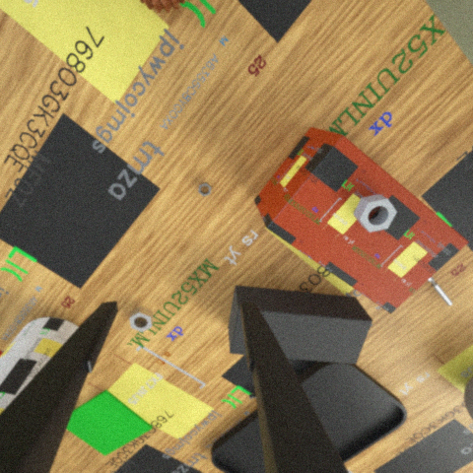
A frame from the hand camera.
Operator: How far forward, along the gripper's axis, is the drill bit @ 439,292 from the tips of the jaws (cm)?
Robot: Roughly 15.5 centimetres.
Operator: How far forward, along the gripper's axis, is the spot at 158,149 from the tips of the jaws (cm)?
Robot: Roughly 16.1 centimetres.
Operator: How far forward, along the gripper's axis, is the box @ 330,228 from the tips of the jaws (cm)?
Robot: Roughly 9.6 centimetres.
Operator: How far forward, along the gripper's axis, is the nut @ 139,323 from the tips of the jaws (cm)?
Robot: Roughly 15.5 centimetres.
Operator: How far forward, along the gripper's axis, is the nut @ 204,193 from the tips of the jaws (cm)?
Robot: Roughly 15.7 centimetres.
